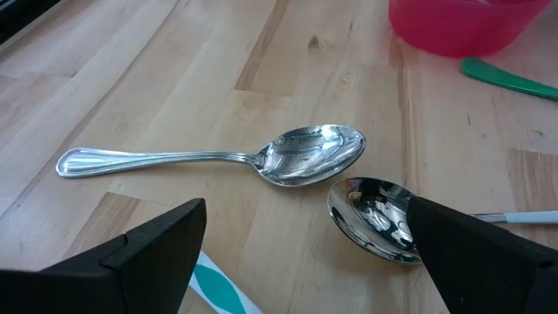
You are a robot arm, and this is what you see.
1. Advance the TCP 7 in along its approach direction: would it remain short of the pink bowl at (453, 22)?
No.
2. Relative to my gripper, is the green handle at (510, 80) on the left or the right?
Easy: right.
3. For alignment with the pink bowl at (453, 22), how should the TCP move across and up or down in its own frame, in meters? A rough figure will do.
Move the gripper 0.11 m to the right and 0.08 m up.
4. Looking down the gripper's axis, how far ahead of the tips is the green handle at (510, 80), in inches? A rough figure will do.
4 in forward.
